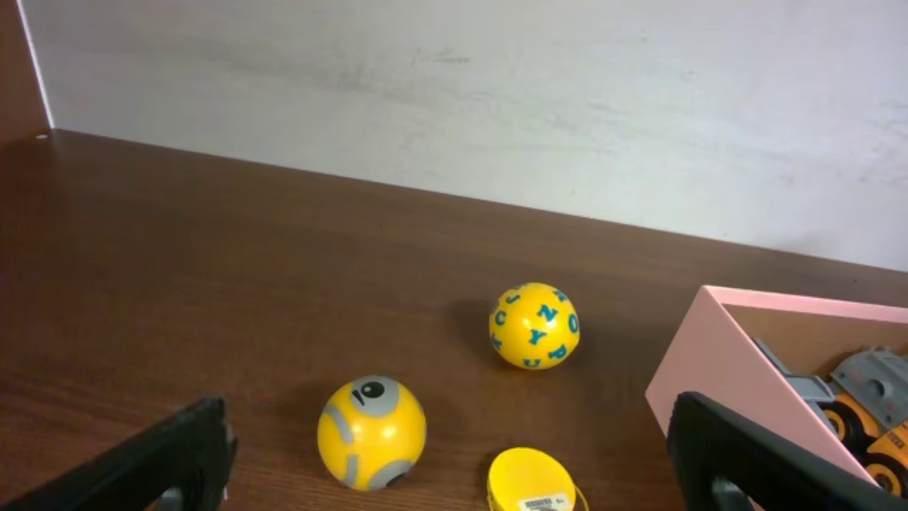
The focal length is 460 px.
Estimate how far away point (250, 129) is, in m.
0.594
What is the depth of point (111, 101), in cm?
58.8
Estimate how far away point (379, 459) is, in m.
0.228
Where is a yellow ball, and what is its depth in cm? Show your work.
Pixel: (534, 324)
Edges: (490, 325), (578, 325)
Size in the image = 578 - 490 = 88 px
True size ~ 6.3 cm
Distance = focal length * true size / size in the image = 460 * 6.3 / 88 = 32.9 cm
